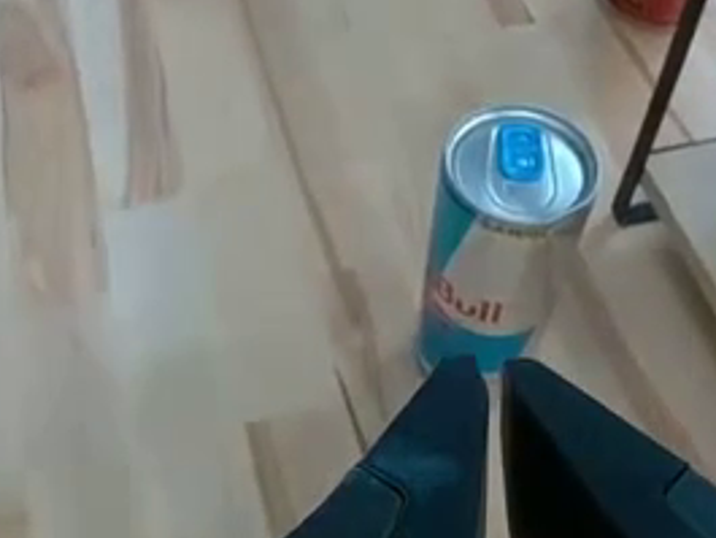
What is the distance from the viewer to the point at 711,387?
15.24 inches

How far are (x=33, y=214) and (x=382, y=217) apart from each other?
0.554 ft

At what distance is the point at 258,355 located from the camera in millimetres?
395

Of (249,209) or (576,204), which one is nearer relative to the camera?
(576,204)

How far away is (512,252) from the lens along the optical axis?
285 mm

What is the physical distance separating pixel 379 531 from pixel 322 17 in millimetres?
487

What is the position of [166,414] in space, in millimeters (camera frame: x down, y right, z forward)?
(61, -80, 379)

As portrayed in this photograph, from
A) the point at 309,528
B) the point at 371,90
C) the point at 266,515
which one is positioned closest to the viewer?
the point at 309,528

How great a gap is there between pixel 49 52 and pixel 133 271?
16.1cm

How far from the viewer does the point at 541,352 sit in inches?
15.65

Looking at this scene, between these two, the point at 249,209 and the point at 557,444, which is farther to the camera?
the point at 249,209

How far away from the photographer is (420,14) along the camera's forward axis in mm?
524

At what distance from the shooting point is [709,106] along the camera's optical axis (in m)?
0.486

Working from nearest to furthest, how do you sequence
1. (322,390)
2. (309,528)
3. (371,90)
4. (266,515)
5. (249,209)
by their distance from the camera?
(309,528) < (266,515) < (322,390) < (249,209) < (371,90)

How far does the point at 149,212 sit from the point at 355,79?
13.8 centimetres

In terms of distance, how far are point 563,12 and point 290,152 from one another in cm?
20.0

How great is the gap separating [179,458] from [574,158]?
0.201 meters

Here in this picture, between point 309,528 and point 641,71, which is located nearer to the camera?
point 309,528

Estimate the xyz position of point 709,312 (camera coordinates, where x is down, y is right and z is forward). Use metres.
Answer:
(0.021, 0.169, 0.409)

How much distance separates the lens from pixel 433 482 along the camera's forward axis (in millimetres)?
72

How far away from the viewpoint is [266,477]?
36.4 centimetres

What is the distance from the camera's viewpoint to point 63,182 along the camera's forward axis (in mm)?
449

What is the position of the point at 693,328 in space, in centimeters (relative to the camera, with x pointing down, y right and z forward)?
(2.8, 15.9, 40.4)
